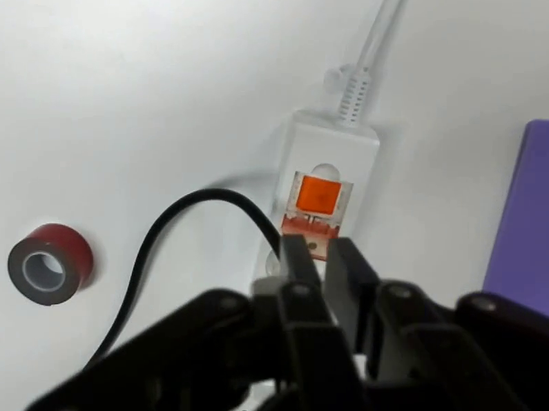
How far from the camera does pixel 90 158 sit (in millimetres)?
326

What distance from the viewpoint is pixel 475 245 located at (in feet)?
1.111

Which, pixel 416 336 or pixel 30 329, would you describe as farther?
pixel 30 329

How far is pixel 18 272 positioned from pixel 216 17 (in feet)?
0.690

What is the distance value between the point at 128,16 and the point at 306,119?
0.122 metres

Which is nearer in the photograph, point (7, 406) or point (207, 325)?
point (207, 325)

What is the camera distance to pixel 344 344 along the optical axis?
0.327 ft

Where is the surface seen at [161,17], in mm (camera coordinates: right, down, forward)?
(-67, -111, 297)

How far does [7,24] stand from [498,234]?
33.4cm

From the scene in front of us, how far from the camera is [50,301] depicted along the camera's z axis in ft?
1.097

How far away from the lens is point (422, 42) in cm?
29.8

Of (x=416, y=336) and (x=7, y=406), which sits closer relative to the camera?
(x=416, y=336)

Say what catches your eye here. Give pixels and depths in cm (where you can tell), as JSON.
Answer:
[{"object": "orange switch", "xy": [318, 195], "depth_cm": 29.7}, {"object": "reddish flip cover", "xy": [311, 226]}]

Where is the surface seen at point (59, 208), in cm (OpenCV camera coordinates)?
(-14.8, 0.2, 33.8)

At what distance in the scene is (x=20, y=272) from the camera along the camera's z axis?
32.8cm

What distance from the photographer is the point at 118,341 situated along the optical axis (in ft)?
1.224

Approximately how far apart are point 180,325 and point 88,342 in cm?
30.2

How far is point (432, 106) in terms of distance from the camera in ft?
1.019
